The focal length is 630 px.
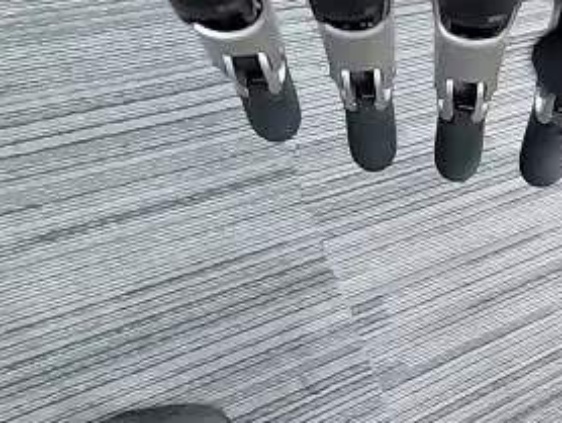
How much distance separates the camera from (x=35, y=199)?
1.891 ft

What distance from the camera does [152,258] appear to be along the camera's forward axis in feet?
1.915

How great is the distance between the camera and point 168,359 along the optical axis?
561 millimetres

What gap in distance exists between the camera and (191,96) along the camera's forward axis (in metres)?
0.634

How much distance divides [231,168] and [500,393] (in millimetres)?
354

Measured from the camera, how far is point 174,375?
1.831 feet

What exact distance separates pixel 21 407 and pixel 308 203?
29.9cm

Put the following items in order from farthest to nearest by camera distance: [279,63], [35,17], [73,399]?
1. [35,17]
2. [73,399]
3. [279,63]

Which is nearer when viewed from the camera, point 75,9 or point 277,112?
point 277,112

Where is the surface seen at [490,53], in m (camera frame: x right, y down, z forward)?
(0.044, -0.034, 0.136)

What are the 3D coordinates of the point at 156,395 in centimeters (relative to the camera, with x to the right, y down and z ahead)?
(-10.4, 15.7, 55.1)

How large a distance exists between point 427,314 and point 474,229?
0.373 feet

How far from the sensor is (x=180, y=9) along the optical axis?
0.124 m

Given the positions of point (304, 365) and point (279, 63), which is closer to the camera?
point (279, 63)

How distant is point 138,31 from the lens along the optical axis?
0.639 metres

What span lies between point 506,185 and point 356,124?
0.571 metres

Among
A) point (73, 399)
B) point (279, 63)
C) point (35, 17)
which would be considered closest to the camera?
point (279, 63)

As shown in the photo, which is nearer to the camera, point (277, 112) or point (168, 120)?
point (277, 112)

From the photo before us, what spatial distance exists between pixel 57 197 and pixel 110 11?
176mm

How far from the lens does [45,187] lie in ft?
1.905

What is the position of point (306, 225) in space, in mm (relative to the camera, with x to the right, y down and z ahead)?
(25, 14, 627)

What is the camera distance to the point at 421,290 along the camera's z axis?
635 mm

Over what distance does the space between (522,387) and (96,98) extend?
0.494m
